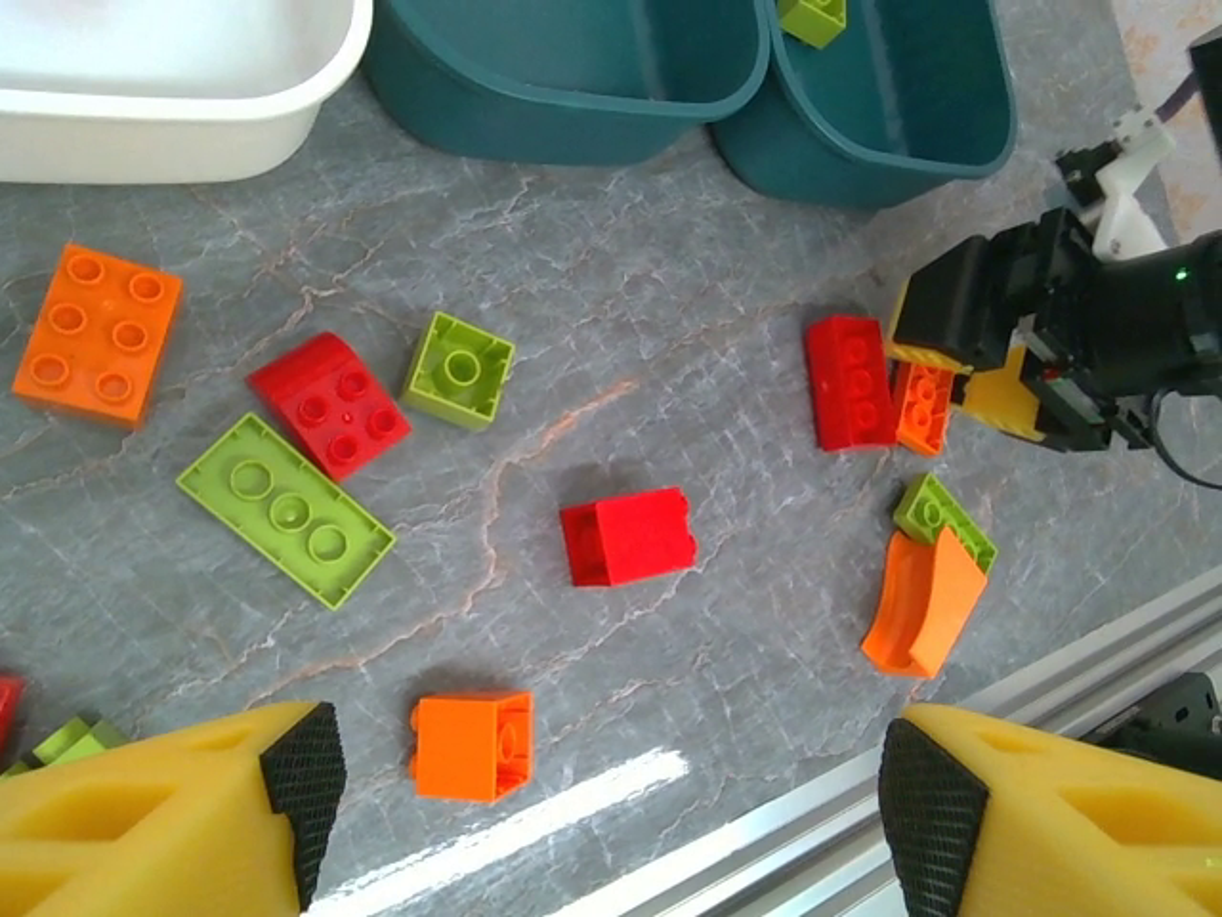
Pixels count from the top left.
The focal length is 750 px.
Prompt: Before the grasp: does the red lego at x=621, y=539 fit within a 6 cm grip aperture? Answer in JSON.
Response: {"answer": true}

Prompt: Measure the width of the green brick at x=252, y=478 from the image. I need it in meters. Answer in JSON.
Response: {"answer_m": 0.031}

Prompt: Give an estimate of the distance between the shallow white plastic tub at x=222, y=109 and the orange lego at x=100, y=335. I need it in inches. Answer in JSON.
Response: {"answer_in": 3.0}

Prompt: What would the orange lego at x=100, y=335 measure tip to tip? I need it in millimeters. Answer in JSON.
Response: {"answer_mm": 48}

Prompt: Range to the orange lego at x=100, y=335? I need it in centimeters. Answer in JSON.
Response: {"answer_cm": 22.1}

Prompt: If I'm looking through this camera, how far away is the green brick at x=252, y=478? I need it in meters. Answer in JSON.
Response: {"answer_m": 0.243}

